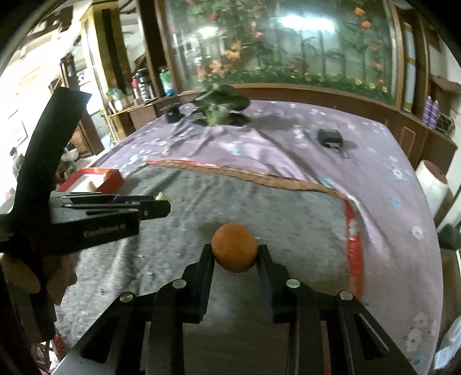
Q: How wide does the brown fruit seen at 234,246 measure in inches?
A: 1.2 inches
Q: Estimate the distance from the camera to the brown fruit seen at 234,246. (in inches)
A: 4.1 inches
Q: What's the distance between the purple flowered cloth seen at 372,171 and the brown fruit seen at 234,246 in inches?
A: 11.5 inches
Q: How far from the camera would you say the purple flowered cloth seen at 372,171 is in inches?
A: 9.4 inches
